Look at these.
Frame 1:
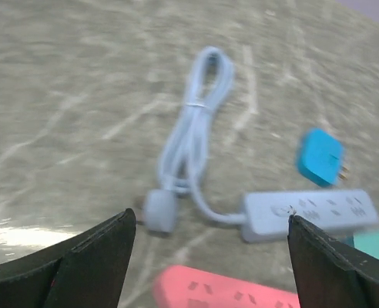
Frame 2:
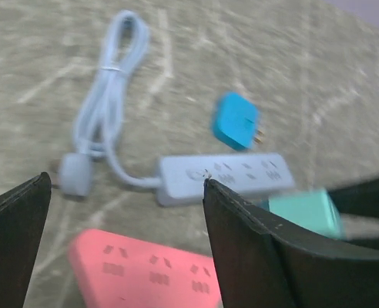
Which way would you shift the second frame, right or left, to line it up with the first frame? Right
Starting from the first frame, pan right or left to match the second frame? Right
